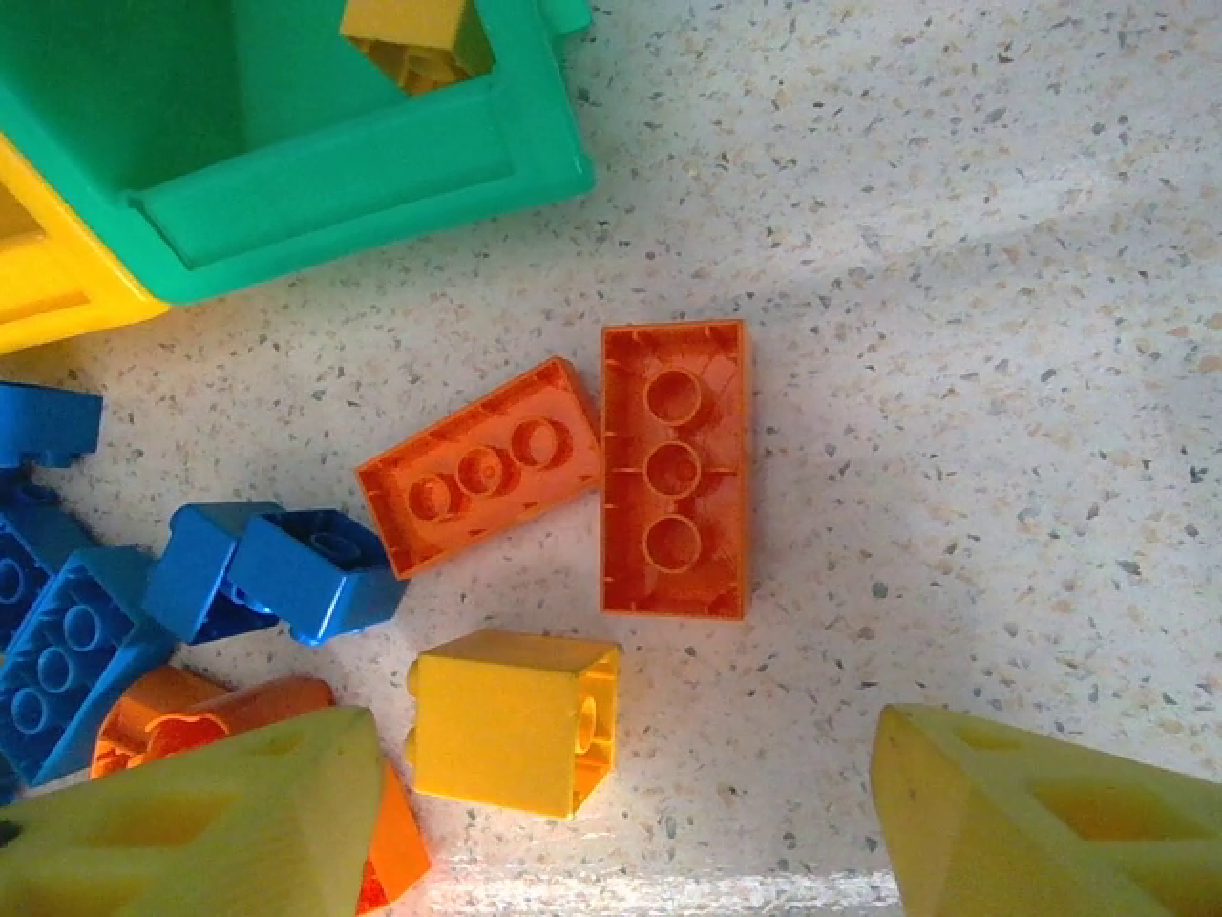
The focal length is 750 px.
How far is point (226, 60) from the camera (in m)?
0.217
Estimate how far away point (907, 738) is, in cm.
8.3
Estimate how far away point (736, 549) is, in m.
0.157
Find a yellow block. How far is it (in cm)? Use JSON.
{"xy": [510, 723], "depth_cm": 16.1}
